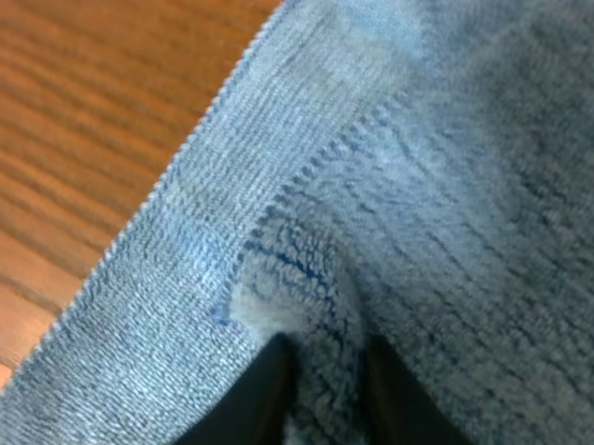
Q1. What distance is the point at 15,62 from the camera at? I need it in centimetres.
A1. approximately 11.9 centimetres

Q2. Quick one: how much further out is the point at 133,156 than the point at 464,320? I need it in centimetres.
A2. approximately 2.1 centimetres

Q3. Length of the straight line joining the point at 447,275 and the point at 15,62? I need it in centimetres.
A3. approximately 13.2 centimetres

Q4. Can you measure the point at 515,99 to the point at 146,351? I need it in centimetres.
A4. approximately 11.2 centimetres

Q5. Measure the point at 133,156 to the point at 293,310, straight line. I need it in centimetres.
A5. approximately 6.3 centimetres

Q6. For this image, determine the depth of the point at 146,351. I need it in centimetres.
A6. approximately 10.4 centimetres

